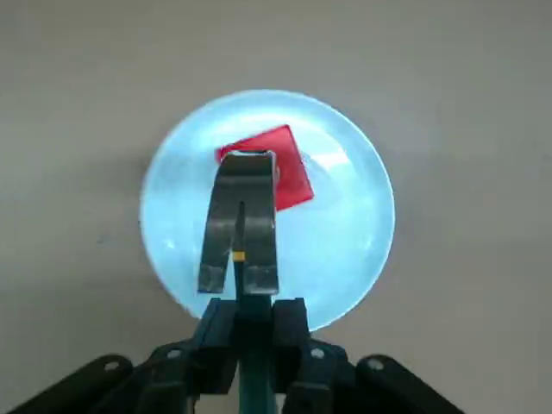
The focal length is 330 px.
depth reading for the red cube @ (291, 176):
8 in
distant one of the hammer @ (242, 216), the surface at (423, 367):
the surface at (423, 367)
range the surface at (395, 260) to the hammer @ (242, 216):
7 in
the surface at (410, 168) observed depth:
10 in
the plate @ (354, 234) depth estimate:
10 in
